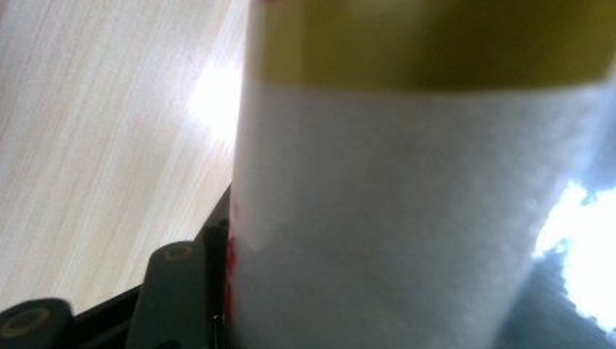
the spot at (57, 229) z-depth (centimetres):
17.1
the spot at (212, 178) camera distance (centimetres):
31.1
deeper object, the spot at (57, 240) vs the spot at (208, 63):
spot at (208, 63)
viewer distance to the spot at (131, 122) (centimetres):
19.1
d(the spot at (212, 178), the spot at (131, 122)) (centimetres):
12.6
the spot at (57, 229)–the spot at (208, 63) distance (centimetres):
14.5
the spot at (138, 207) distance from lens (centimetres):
22.6
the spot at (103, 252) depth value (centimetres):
21.2
